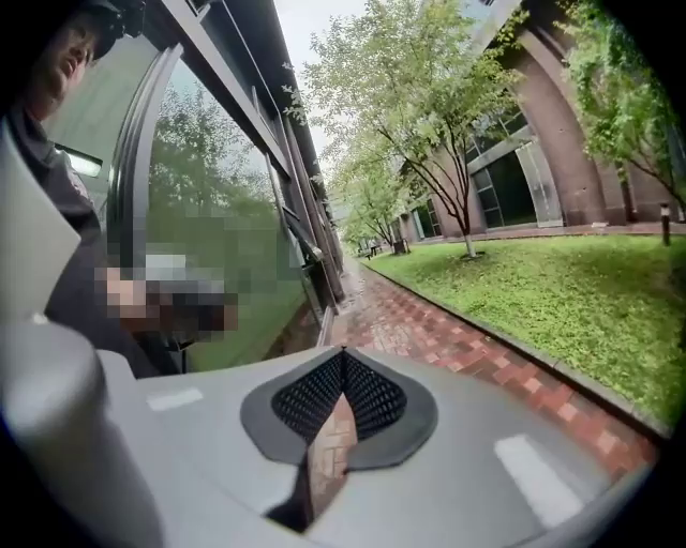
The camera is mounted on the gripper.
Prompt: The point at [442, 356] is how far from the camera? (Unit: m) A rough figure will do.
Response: 1.14 m

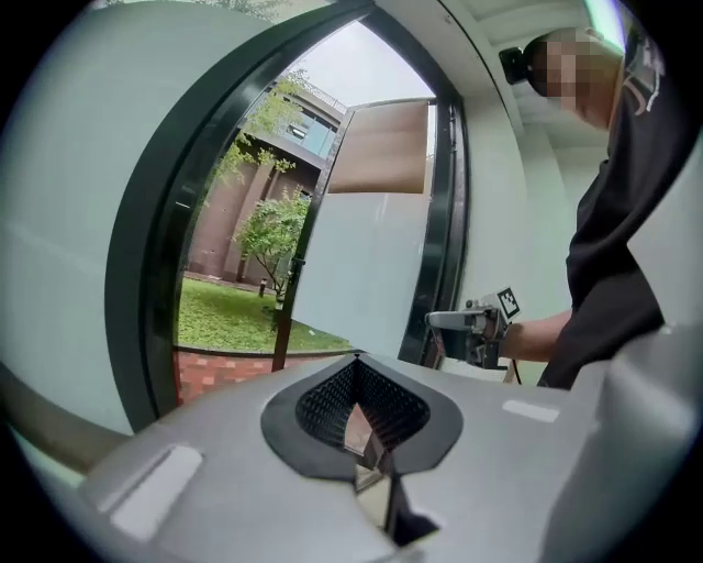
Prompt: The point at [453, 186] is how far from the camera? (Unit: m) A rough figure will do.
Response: 0.68 m

